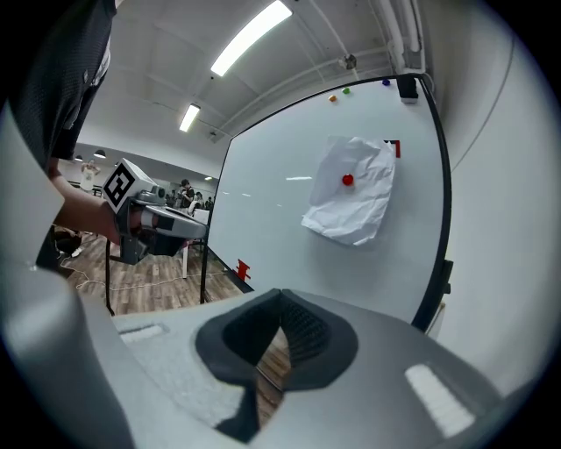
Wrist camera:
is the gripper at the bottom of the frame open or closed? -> I can't say for sure, but the dark fingers look at least partly open, with floor visible between them.
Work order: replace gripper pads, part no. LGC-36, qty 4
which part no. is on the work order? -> LGC-36
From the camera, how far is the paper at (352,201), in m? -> 0.314
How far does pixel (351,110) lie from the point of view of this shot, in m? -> 0.331
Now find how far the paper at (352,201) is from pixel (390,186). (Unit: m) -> 0.098
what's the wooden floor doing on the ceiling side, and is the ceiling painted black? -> No, the ceiling is white; wood is below.
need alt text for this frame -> Fisheye view from a gripper facing a whiteboard with a crumpled white sheet pinned to it.
